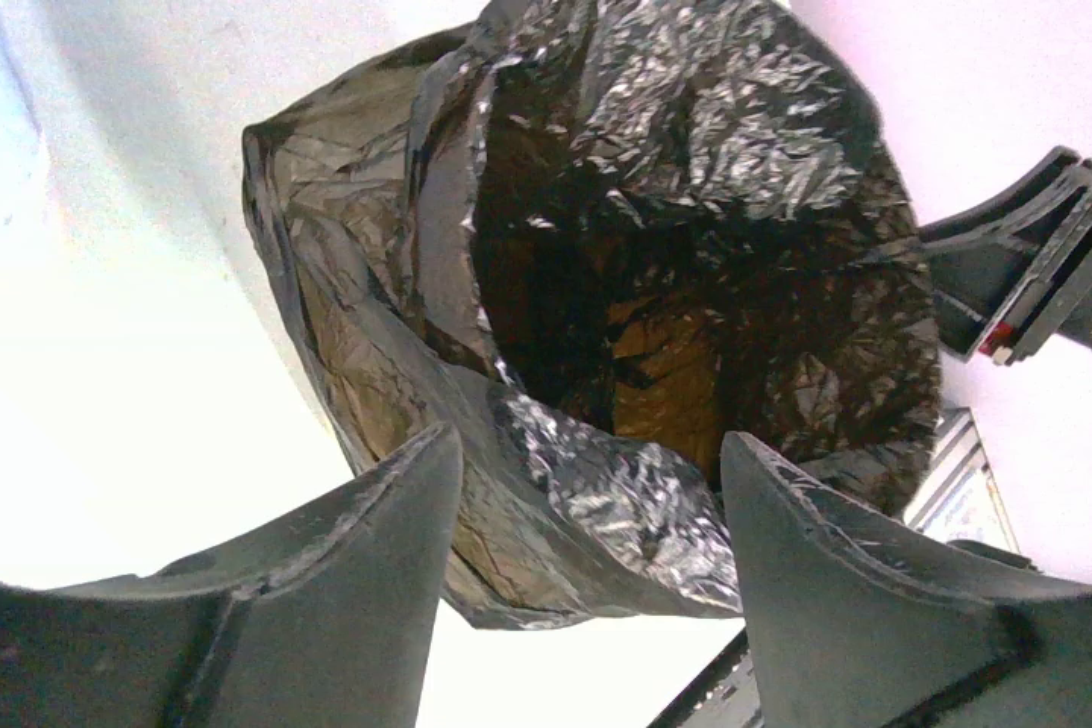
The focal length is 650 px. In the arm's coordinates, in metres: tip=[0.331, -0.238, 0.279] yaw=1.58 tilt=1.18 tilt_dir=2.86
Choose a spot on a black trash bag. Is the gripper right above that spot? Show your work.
Black trash bag: at (678, 197)
Spot straight below the gripper: (543, 450)
Gap right in the picture ≈ 0.091 m
Gap up in the picture ≈ 0.112 m
Picture right, in the arm's axes = (cos(yaw), sin(yaw)) = (cos(1.58), sin(1.58)) = (-0.009, 1.000)
Picture up, in the arm's axes = (-sin(yaw), cos(yaw)) = (-1.000, -0.009)
Move = gap right · picture right + gap up · picture up = 0.091 · (-0.009, 1.000) + 0.112 · (-1.000, -0.009) = (-0.113, 0.090) m
Target = tip + move = (0.331, -0.238) + (-0.113, 0.090) = (0.218, -0.148) m
Distance to move = √((-0.113)² + 0.090²) = 0.144 m
Lined up (within 0.02 m)? 0.144 ≥ 0.02, so no
